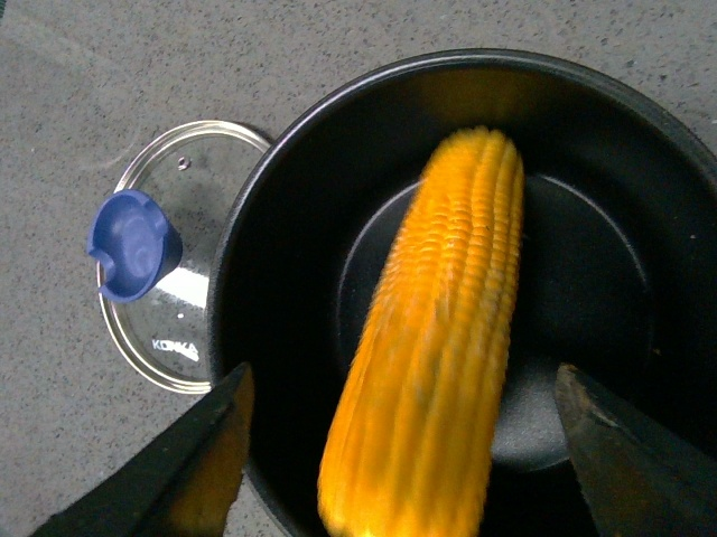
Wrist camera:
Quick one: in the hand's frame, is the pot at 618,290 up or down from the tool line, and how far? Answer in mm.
For the arm to point straight at the pot at 618,290, its up/down shift in the gripper's own frame is 28 millimeters down.
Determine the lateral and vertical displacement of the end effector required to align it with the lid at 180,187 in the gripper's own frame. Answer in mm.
To line the gripper up with the lid at 180,187 in its own frame, it should move 124 millimeters to the left and 26 millimeters down.
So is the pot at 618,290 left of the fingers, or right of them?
It's right for the pot at 618,290.
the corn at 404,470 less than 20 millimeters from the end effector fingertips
no
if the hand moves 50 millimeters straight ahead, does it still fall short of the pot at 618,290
yes
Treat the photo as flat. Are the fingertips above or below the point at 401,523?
The fingertips appear above the point at 401,523 in the photo.
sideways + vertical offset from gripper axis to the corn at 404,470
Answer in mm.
It's 6 millimeters to the right and 47 millimeters down.
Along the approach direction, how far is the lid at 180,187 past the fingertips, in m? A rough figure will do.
Approx. 0.20 meters.
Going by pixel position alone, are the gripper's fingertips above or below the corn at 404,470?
The gripper's fingertips appear above the corn at 404,470 in the picture.
